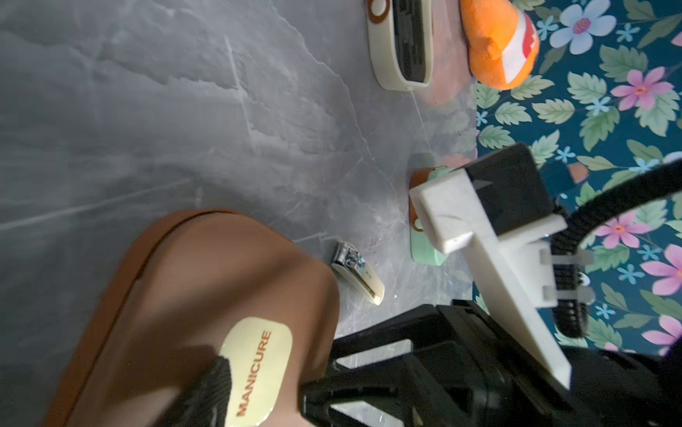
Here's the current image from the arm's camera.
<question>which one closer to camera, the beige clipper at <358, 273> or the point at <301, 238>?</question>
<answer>the point at <301, 238></answer>
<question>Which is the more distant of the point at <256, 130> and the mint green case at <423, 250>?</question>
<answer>the mint green case at <423, 250></answer>
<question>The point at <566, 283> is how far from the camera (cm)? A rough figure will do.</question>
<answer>12 cm</answer>
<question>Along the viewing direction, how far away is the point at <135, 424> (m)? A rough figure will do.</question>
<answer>0.07 m</answer>
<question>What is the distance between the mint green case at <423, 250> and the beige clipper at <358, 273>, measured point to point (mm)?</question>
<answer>135 mm</answer>
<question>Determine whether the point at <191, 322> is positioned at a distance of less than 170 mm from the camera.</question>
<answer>yes</answer>
